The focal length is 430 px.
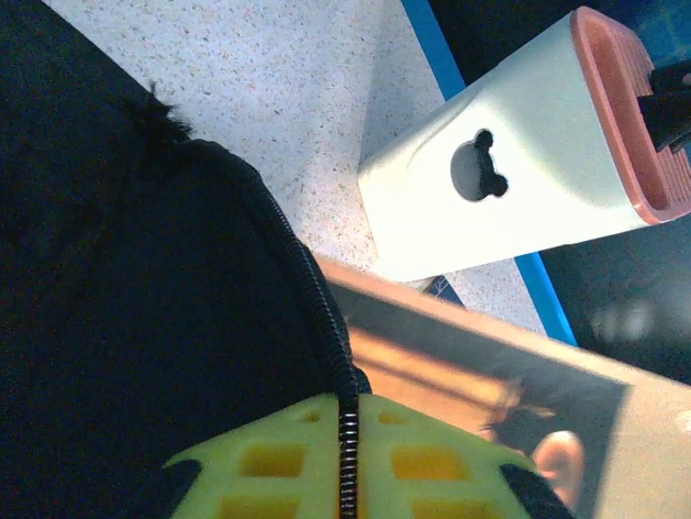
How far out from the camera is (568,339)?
569 mm

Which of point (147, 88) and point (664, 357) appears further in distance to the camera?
point (664, 357)

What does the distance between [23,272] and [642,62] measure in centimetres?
39.2

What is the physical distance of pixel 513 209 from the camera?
0.911 ft

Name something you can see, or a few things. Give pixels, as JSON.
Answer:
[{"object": "black fabric", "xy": [124, 328]}]

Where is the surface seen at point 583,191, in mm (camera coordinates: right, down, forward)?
(136, -38, 242)

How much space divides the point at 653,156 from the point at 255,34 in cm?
30.6

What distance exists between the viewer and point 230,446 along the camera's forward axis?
6.7 centimetres

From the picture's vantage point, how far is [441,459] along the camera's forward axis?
6.9 centimetres

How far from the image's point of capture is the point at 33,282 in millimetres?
200

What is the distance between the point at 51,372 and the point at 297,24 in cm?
34.2

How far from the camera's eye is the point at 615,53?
0.261 metres

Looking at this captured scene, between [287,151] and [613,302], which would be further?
[613,302]

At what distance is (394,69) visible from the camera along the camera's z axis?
0.462 meters

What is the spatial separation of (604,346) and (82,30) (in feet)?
2.094

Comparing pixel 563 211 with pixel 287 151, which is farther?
pixel 287 151

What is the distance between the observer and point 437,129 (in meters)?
0.310

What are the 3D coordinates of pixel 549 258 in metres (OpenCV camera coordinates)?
(0.272, -0.001, 0.568)
